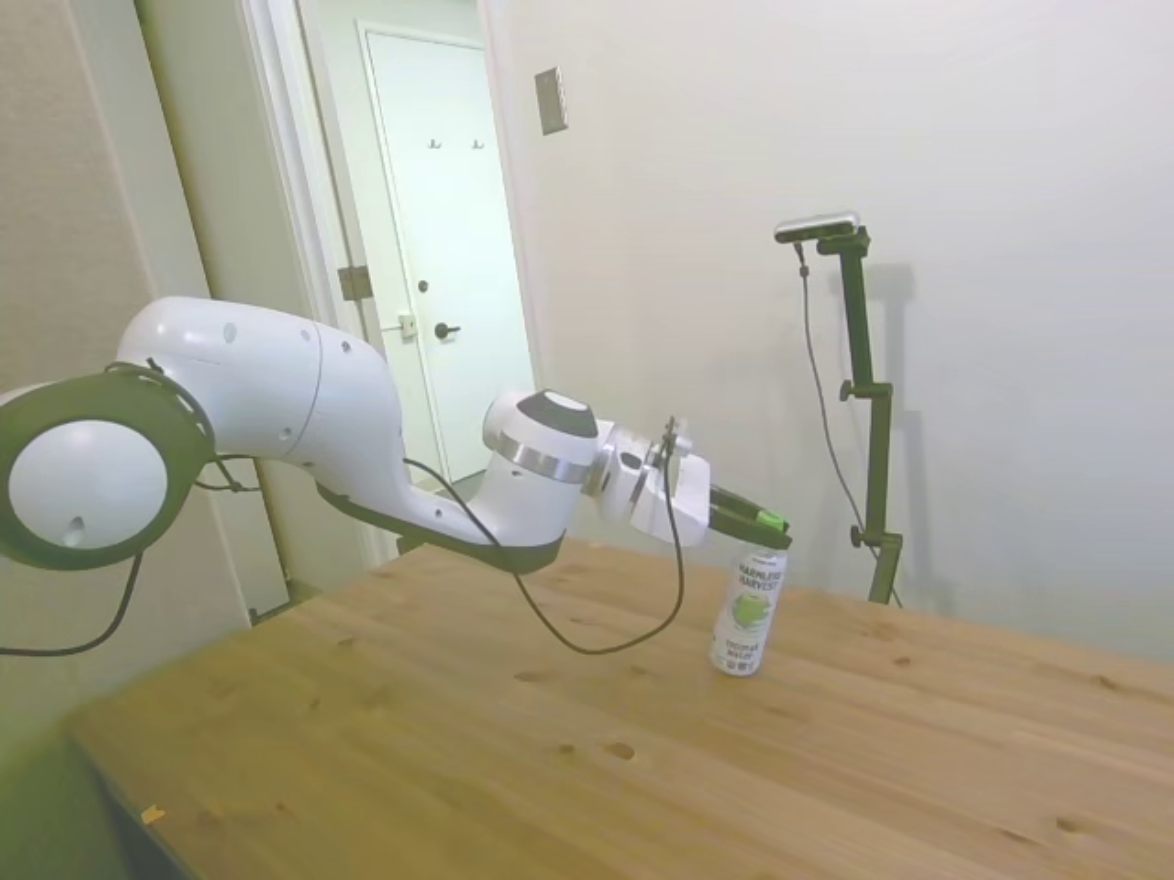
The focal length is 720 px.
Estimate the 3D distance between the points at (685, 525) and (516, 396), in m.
0.229
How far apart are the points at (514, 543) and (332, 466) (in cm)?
19.9
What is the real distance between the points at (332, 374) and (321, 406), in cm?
2.4
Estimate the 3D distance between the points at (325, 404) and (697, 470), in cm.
45.1
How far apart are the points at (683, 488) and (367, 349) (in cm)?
36.0
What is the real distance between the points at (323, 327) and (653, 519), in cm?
35.3
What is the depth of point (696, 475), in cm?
81.9
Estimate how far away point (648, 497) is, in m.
0.713
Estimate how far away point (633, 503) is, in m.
0.727
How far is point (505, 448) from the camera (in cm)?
69.6
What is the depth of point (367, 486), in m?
0.585
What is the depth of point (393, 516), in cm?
61.7
